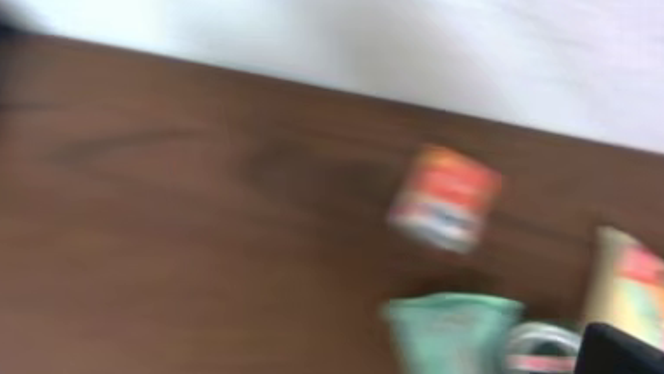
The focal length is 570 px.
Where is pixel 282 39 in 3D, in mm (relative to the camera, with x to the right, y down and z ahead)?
(-40, -116, 442)

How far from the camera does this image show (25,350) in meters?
0.355

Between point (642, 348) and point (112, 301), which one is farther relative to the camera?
point (112, 301)

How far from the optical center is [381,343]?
41.8 centimetres

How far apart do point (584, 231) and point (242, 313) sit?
0.979 ft

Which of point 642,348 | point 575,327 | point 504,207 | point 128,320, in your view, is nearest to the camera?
point 642,348

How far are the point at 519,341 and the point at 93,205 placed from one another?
323 millimetres

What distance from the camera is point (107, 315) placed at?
0.377m

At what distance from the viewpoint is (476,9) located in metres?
0.408

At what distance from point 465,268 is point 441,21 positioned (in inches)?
7.47

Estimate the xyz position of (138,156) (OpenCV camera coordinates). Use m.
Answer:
(-0.151, -0.024, 0.430)

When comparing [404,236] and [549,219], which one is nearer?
[404,236]

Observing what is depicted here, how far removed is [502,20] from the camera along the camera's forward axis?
0.416 meters

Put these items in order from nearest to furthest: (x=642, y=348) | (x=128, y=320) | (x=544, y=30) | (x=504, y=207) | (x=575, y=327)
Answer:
(x=642, y=348) → (x=128, y=320) → (x=544, y=30) → (x=575, y=327) → (x=504, y=207)

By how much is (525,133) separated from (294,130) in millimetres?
213

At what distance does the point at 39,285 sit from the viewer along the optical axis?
37.3 cm

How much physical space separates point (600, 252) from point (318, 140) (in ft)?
0.828

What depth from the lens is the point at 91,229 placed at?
1.303 ft

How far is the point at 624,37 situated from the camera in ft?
1.402

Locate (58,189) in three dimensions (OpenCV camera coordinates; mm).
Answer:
(-204, 2, 403)

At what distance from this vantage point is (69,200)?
0.402 meters

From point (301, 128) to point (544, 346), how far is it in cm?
24.6
